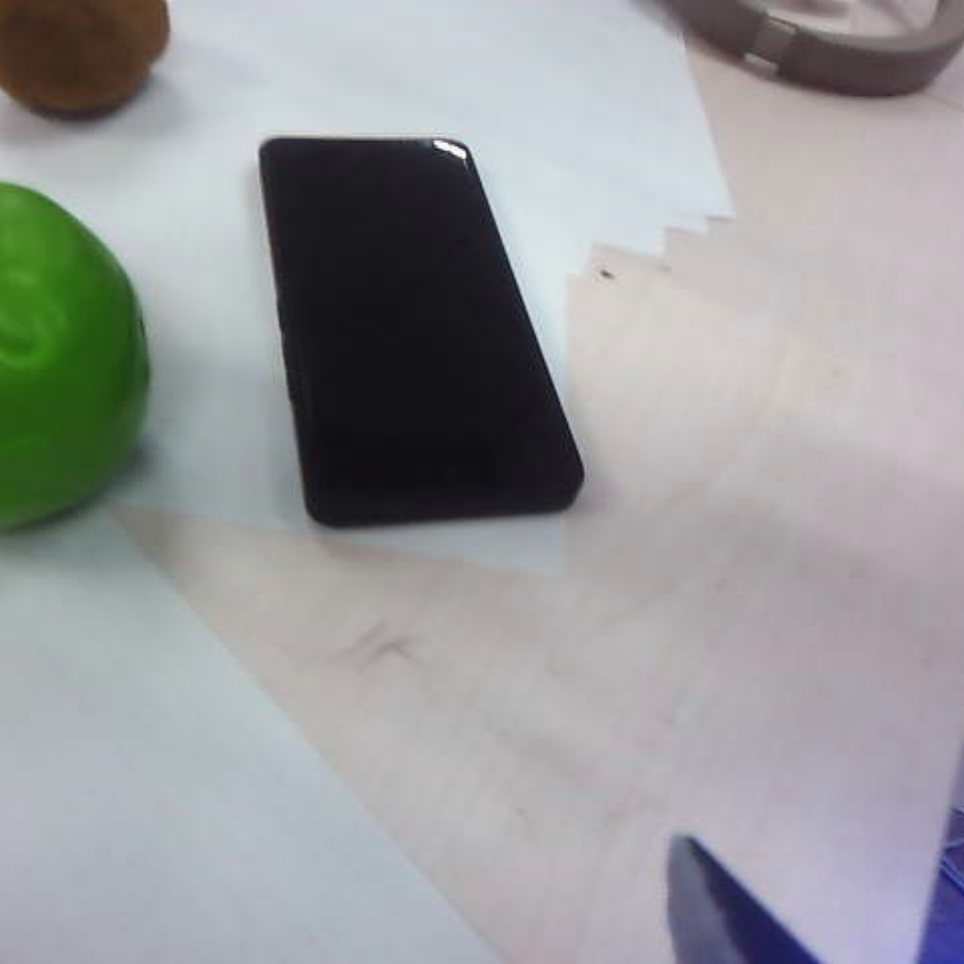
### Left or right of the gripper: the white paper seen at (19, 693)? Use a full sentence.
The white paper seen at (19, 693) lies to the gripper's left.

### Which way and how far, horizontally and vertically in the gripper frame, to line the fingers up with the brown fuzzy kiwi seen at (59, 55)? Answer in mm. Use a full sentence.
To center the brown fuzzy kiwi seen at (59, 55) on the tool axis, the gripper moves 110 mm left and 56 mm up.

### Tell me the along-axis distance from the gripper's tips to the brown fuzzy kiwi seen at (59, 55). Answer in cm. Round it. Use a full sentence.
In the pointing direction, the distance still to close between the jaws and the brown fuzzy kiwi seen at (59, 55) is 28 cm.

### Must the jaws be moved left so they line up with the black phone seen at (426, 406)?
No.

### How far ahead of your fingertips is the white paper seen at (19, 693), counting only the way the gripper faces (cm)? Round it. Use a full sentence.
Ignoring sideways offset, the white paper seen at (19, 693) is ahead of the fingertips along the approach axis by 10 cm.

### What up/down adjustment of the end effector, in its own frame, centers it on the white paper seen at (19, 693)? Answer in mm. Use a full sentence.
The gripper's vertical error to the white paper seen at (19, 693), expressed in its own frame, is 65 mm down.

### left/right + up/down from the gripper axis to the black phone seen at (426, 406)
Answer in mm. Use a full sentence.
To line the gripper up with the black phone seen at (426, 406) in its own frame, it should move 15 mm right and 30 mm down.

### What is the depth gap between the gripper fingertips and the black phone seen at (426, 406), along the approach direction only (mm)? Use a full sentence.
The fingertips would draw even with the black phone seen at (426, 406) after a forward move of 179 mm.

